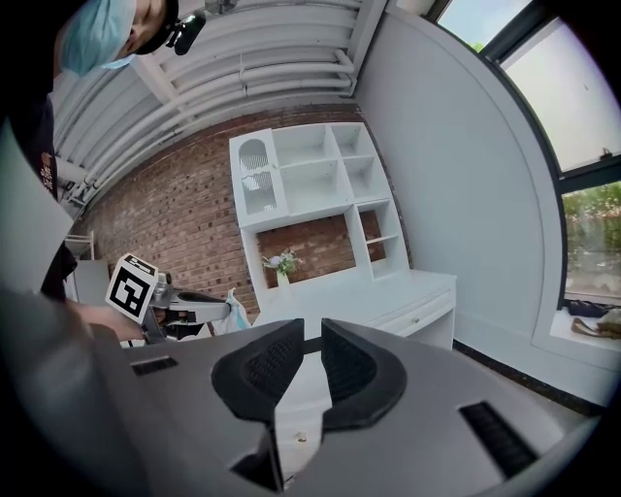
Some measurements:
- What's the as-the-crow-flies distance from point [220, 289] to point [369, 216] in inches? No need to be exact. Digits only.
= 56
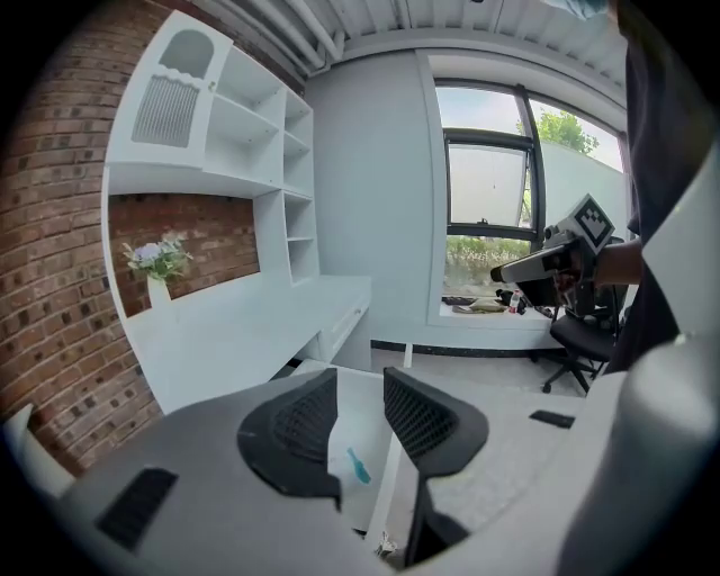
- What's the as-the-crow-flies distance from point [500, 321] to point [392, 282] in inches? No need to be exact. Digits only.
= 38
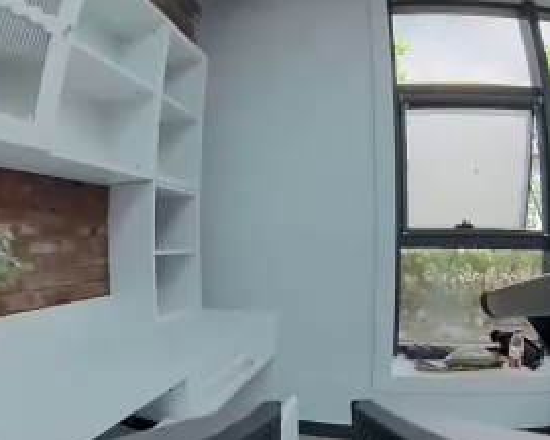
- What's the as-the-crow-flies distance from point [304, 257] to point [388, 157] in inches? No need to be exact. Digits only.
= 25
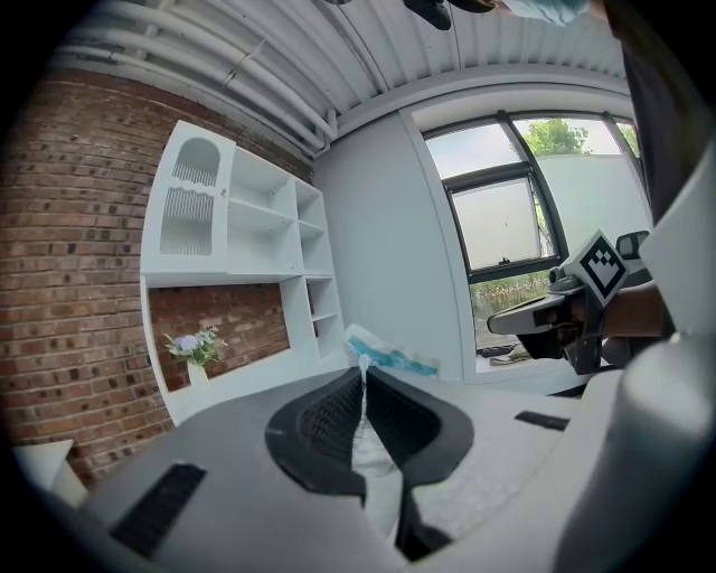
- What's the as-the-crow-flies distance from point [329, 302] to point [471, 362] in inches? No need to be exact. Digits only.
= 44
